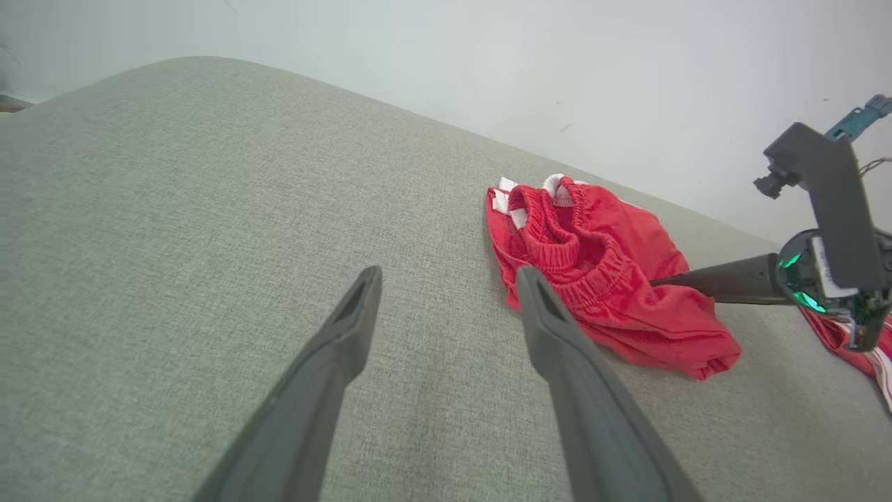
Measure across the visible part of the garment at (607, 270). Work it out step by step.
Real size ≈ 15.8 cm
Edge pixels: (487, 214), (720, 322)
Apparent size = √((720 − 487)² + (322 − 214)²) = 257 px
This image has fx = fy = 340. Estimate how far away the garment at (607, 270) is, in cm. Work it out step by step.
Depth = focal length × real size ÷ apparent size = 340 × 15.8 ÷ 257 = 20.9 cm
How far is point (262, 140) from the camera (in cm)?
26.5
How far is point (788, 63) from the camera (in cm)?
49.0
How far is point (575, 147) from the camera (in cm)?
60.4
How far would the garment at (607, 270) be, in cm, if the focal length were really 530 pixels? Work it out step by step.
Depth = focal length × real size ÷ apparent size = 530 × 15.8 ÷ 257 = 32.6 cm
